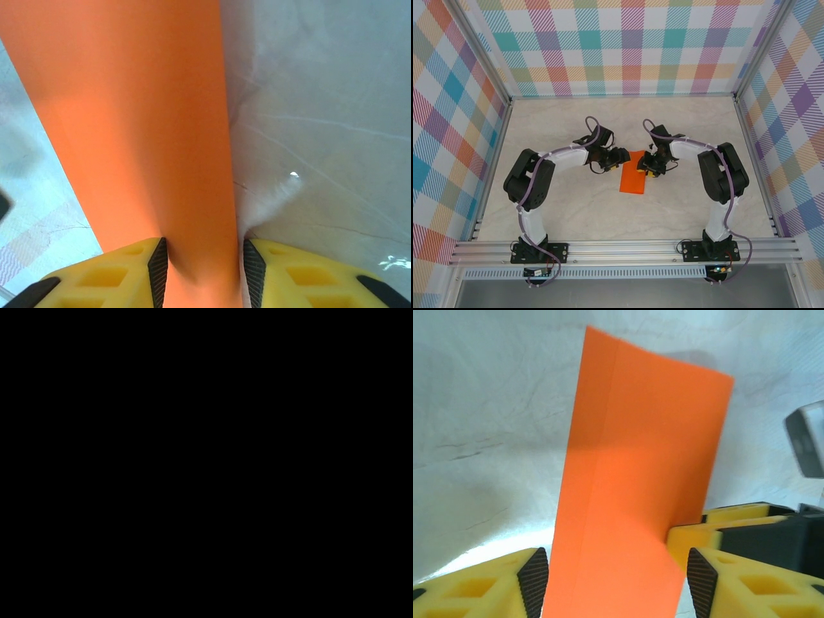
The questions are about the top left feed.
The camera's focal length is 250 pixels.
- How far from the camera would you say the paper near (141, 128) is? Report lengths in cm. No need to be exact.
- Approx. 8 cm.
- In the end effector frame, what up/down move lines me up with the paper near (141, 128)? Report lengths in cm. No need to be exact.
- Up 5 cm.
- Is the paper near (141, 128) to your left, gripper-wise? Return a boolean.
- True
